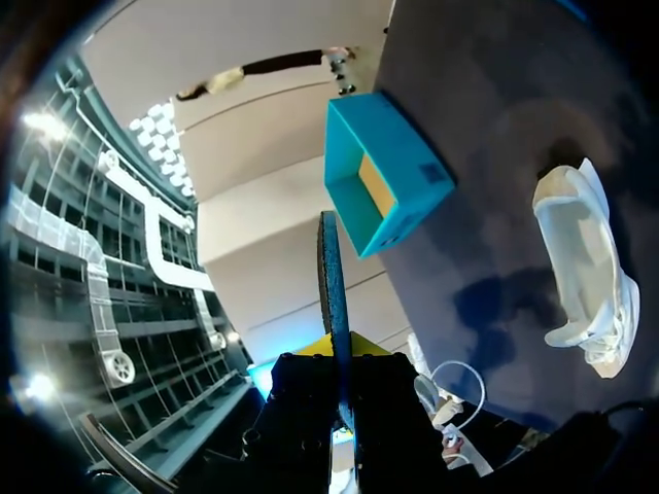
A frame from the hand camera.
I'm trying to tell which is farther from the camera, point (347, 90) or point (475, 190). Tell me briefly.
Looks like point (347, 90).

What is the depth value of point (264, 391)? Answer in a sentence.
The depth is 1.39m.

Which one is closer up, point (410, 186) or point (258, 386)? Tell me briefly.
Point (410, 186), by the look of it.

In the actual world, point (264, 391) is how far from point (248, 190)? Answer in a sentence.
That's roughly 1.78m.

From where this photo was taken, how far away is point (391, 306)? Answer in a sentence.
The depth is 2.00m.

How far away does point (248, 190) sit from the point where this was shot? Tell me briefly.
1.86m or so.

